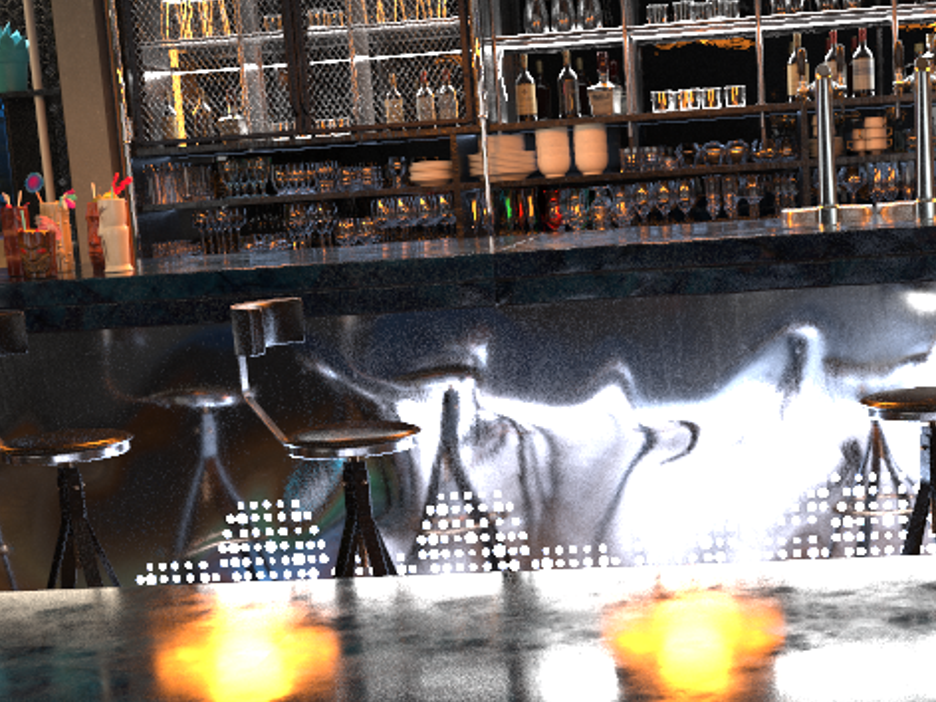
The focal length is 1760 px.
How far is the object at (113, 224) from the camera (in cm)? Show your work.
Opposite edges: (113, 176), (117, 274)
Physical size ≈ 27.7 cm
Size in pixels = √((117 - 113)² + (274 - 176)²) = 98 px
Distance from the camera = focal length × physical size / size in pixels = 1760 × 27.7 / 98 = 497.5 cm
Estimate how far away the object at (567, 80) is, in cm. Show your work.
Opposite edges: (569, 52), (569, 119)
Physical size ≈ 29.3 cm
Size in pixels = 119 - 52 = 67 px
Distance from the camera = focal length × physical size / size in pixels = 1760 × 29.3 / 67 = 769.7 cm
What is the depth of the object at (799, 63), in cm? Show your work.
Opposite edges: (798, 33), (798, 103)
Physical size ≈ 30.1 cm
Size in pixels = 103 - 33 = 70 px
Distance from the camera = focal length × physical size / size in pixels = 1760 × 30.1 / 70 = 756.8 cm
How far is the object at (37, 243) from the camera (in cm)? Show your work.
Opposite edges: (40, 214), (40, 280)
Physical size ≈ 18.6 cm
Size in pixels = 280 - 214 = 66 px
Distance from the camera = focal length × physical size / size in pixels = 1760 × 18.6 / 66 = 496.0 cm
